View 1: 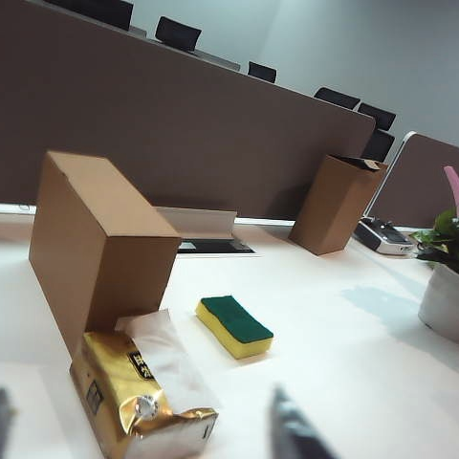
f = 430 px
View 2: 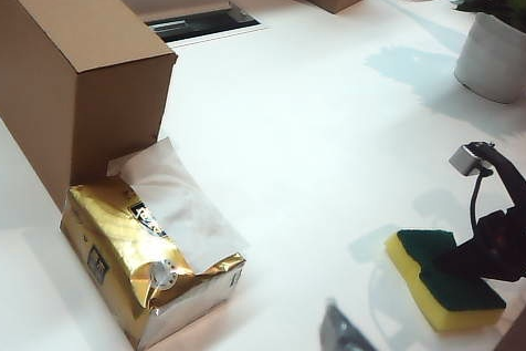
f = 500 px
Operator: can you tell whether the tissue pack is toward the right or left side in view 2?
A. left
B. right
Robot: A.
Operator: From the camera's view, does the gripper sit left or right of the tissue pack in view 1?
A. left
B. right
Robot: B.
